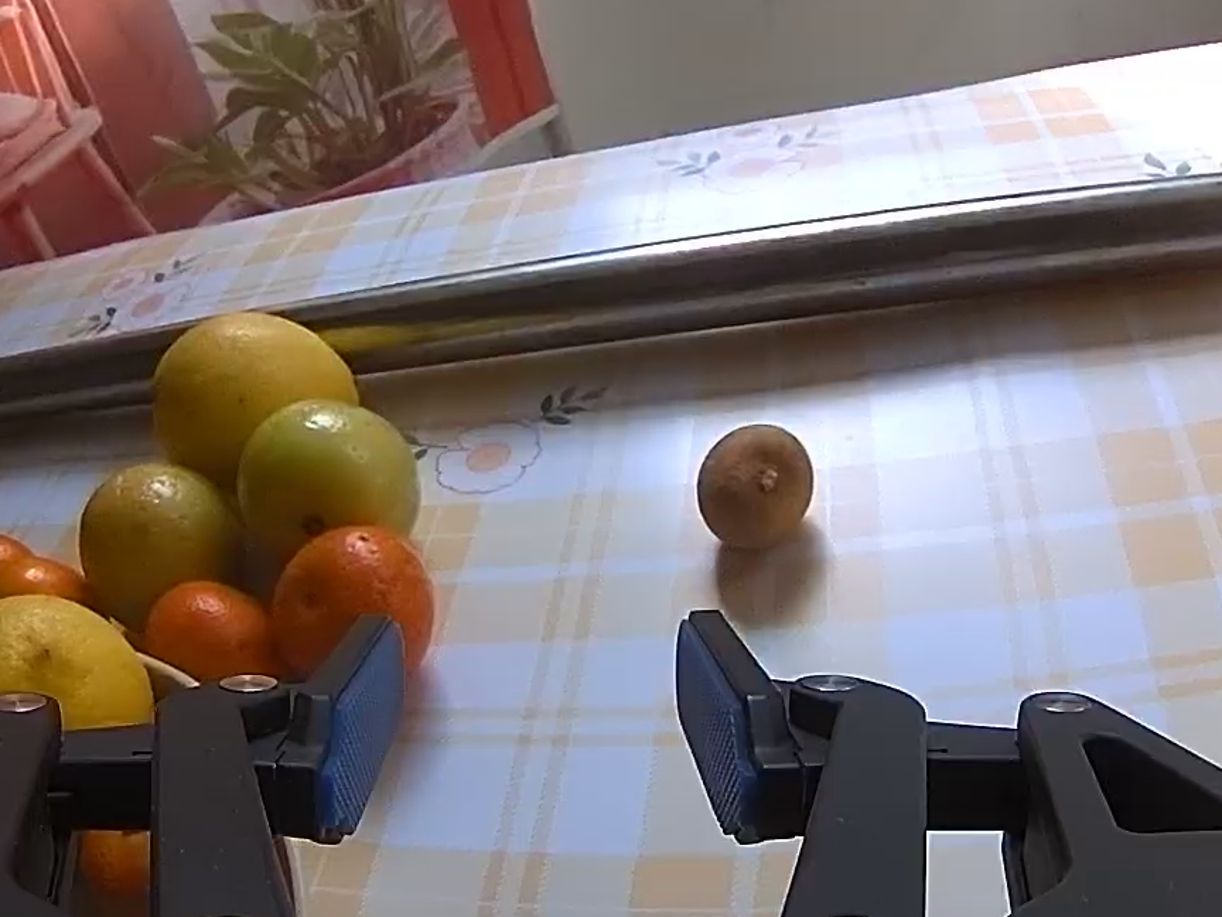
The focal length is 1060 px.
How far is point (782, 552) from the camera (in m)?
0.24
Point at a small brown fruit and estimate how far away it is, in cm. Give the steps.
Pixel: (757, 481)
Opposite edges: (754, 425), (754, 548)
Size in pixels = 548 - 425 = 123 px
Real size ≈ 2.8 cm
Distance = focal length × real size / size in pixels = 1060 × 2.8 / 123 = 24.1 cm
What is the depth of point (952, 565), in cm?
22.2
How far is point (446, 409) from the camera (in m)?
0.33
